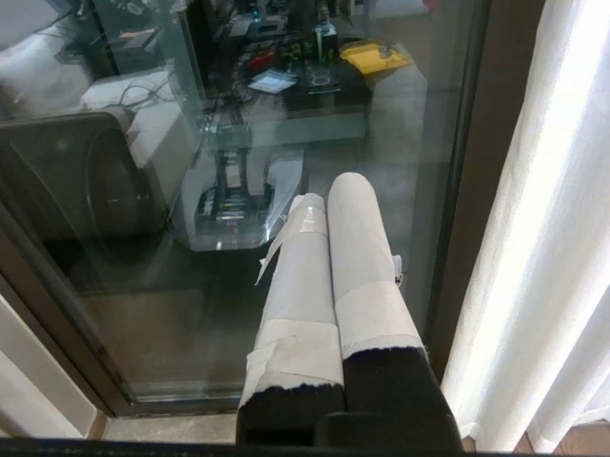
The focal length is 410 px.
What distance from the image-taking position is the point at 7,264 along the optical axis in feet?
2.87

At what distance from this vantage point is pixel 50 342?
104.3 cm

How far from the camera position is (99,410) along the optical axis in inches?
49.76

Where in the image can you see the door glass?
(138, 191)

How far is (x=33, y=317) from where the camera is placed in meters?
0.98
